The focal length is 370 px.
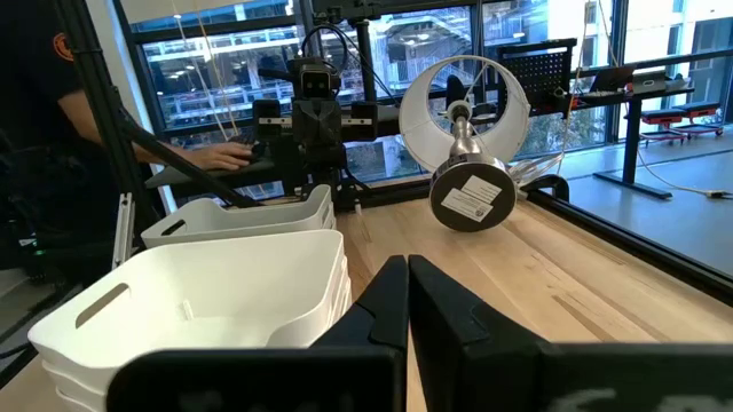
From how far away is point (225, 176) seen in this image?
1016 millimetres

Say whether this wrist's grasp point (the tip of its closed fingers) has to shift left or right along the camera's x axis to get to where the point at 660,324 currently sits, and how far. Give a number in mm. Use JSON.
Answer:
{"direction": "right", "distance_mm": 259}

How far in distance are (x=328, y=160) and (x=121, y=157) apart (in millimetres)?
369

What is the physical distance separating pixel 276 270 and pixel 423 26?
3.599m

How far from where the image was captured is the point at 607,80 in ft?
8.981

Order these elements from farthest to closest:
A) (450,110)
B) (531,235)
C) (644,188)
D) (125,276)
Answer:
1. (644,188)
2. (450,110)
3. (531,235)
4. (125,276)

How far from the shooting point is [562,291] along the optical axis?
1.351ft

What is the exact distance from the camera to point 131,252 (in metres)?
0.649

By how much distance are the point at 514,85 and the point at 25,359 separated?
86.8 centimetres

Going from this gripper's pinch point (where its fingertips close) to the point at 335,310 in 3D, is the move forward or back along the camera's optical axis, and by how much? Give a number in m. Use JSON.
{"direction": "forward", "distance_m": 0.158}

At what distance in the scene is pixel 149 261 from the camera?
0.339 meters

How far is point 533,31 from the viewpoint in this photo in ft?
11.500

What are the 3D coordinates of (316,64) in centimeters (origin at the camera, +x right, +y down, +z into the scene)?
(-8.9, -22.1, 57.4)

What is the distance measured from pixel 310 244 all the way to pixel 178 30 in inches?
148.54

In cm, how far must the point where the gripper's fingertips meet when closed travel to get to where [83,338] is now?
28.8

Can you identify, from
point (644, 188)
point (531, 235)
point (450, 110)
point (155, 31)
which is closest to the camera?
point (531, 235)

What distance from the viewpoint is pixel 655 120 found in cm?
364.9

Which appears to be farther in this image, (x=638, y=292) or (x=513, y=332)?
(x=638, y=292)

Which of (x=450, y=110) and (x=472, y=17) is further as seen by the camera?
(x=472, y=17)

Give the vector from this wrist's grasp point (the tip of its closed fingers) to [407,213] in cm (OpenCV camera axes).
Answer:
(5.2, -0.7, 58.6)

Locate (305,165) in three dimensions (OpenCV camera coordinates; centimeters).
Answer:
(-14.4, -8.7, 78.0)

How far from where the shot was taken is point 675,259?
417 mm

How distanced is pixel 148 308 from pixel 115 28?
3.708m

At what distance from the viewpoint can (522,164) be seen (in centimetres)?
67.3

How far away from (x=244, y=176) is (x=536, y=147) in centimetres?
330.9

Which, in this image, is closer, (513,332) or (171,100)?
(513,332)

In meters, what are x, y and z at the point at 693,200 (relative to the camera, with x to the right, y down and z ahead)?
(2.239, -0.044, 2.578)
